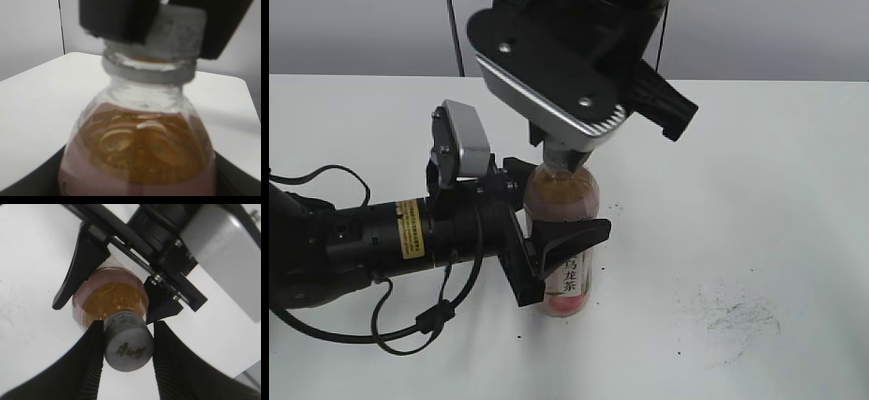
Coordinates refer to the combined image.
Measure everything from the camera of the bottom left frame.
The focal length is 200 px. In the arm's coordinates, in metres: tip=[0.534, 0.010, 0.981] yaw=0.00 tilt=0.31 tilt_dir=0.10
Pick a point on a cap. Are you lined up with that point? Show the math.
Cap: pixel (127, 345)
Spot straight below the gripper: (129, 336)
Offset right in the image: about -0.006 m
Offset up in the image: about 0.005 m, ignoring height (the point only appears below the landing spot because of the viewpoint)
Image right, in the arm's axes = (cos(yaw), sin(yaw)) = (cos(0.00), sin(0.00)) = (1.000, 0.000)
Image up, in the arm's axes = (-sin(yaw), cos(yaw)) = (0.000, 1.000)
Move = offset right * image right + offset up * image up = -0.006 * (1.000, 0.000) + 0.005 * (0.000, 1.000) = (-0.006, 0.005) m
Target = tip + move = (0.534, 0.010) + (-0.006, 0.005) = (0.528, 0.015) m
Distance to move = sqrt((-0.006)^2 + 0.005^2) = 0.008 m
Lined up (within 0.02 m)? 0.008 < 0.02, so yes
